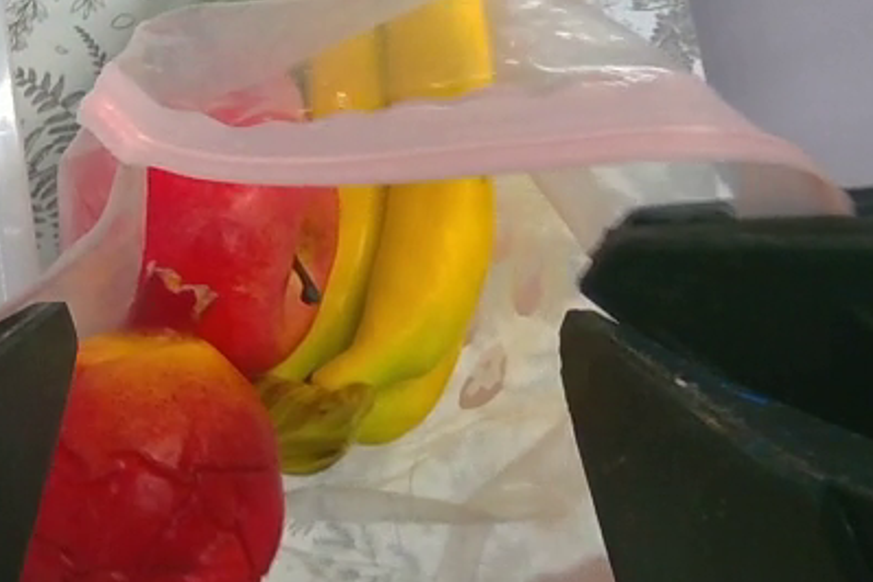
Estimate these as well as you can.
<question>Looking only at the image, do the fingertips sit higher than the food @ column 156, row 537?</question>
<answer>Yes.</answer>
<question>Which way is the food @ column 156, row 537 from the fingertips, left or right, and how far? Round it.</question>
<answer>Around 3cm to the left.</answer>
